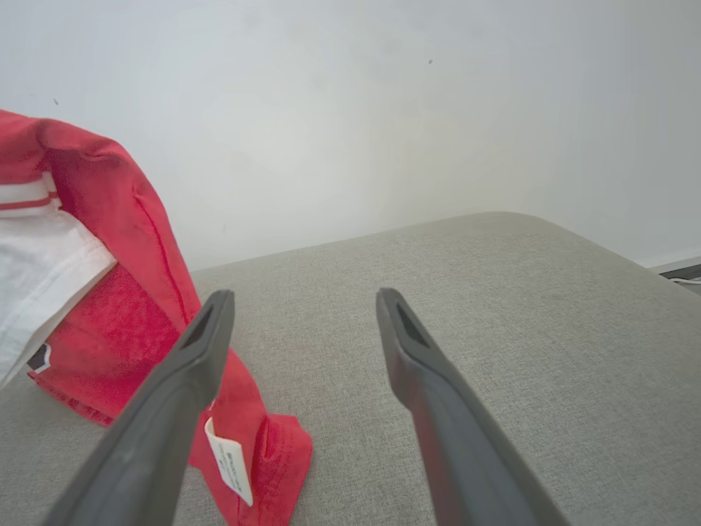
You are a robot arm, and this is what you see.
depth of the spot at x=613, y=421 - 20.0 centimetres
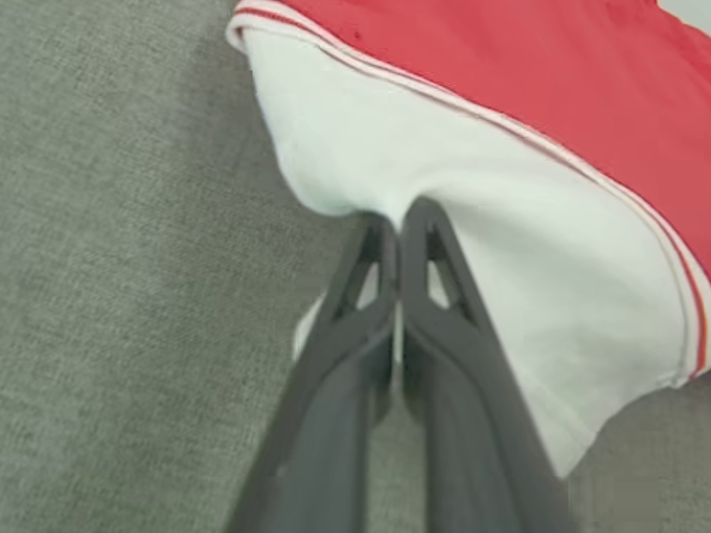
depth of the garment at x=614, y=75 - 29.1 centimetres
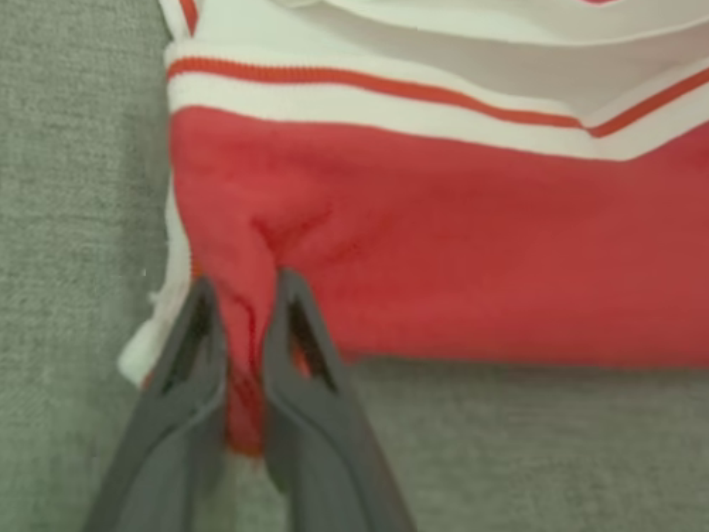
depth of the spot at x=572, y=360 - 14.8 centimetres
